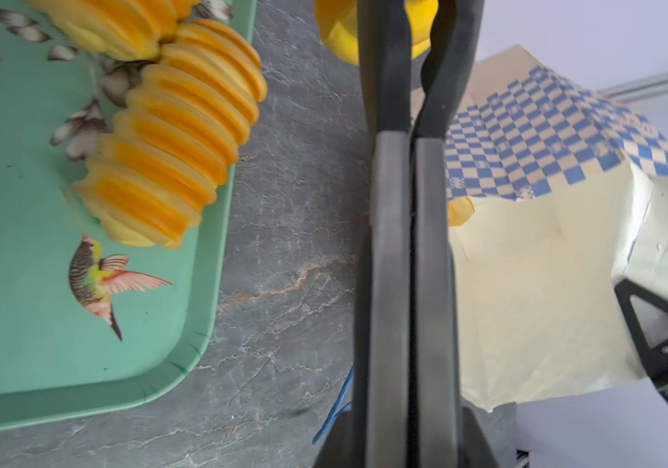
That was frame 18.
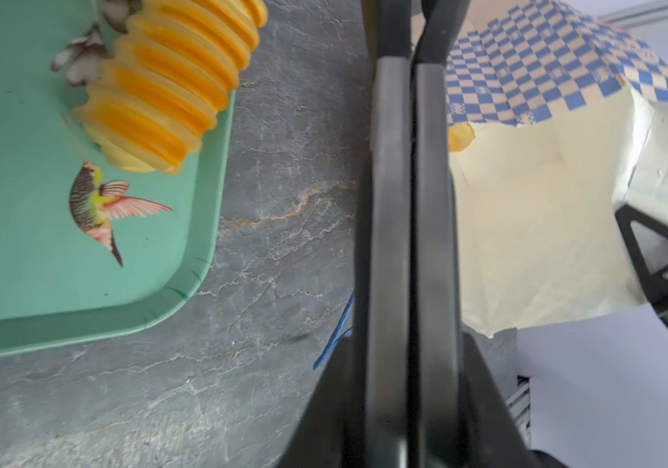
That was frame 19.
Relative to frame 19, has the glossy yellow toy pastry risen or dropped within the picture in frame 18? dropped
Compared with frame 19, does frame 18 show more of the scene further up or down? up
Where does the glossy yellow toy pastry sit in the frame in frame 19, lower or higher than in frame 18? higher
